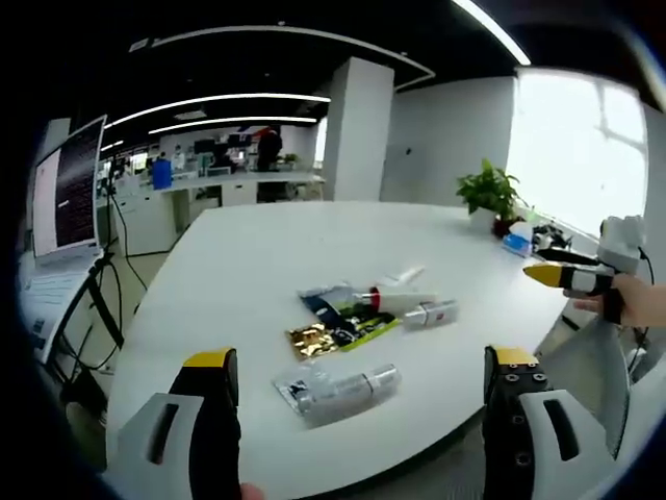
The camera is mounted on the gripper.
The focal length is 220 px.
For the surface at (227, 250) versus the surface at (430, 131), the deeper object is the surface at (430, 131).
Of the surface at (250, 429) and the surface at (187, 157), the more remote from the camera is the surface at (187, 157).
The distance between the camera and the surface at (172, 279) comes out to 372 mm.
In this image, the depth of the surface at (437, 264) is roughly 594 mm.
